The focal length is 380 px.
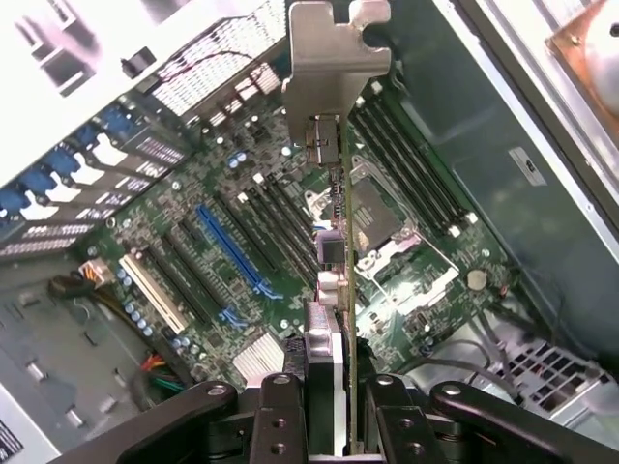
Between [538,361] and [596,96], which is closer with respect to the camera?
[538,361]

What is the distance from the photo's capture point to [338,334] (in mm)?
124

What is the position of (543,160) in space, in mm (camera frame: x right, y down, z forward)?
(135, -43, 217)

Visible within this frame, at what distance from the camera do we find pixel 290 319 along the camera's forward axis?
14.25 inches

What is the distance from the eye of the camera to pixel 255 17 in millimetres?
256

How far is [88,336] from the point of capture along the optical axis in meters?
0.302

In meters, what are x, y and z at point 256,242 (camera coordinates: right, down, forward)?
(-0.048, 0.005, 0.354)

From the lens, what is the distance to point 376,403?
93 millimetres

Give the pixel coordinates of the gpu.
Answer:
[334,243]

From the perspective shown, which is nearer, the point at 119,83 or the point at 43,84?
the point at 119,83

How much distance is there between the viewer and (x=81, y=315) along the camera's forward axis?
311 millimetres

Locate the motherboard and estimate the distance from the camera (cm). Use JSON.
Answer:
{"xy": [243, 243], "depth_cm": 35.6}

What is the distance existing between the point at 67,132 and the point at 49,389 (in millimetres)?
161

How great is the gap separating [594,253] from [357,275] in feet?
0.603

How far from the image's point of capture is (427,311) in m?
0.364

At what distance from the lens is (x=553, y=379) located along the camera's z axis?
32.3 centimetres

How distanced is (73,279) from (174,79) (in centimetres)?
18.4

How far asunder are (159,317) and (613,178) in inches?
18.77

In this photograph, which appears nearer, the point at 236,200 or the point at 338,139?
the point at 338,139
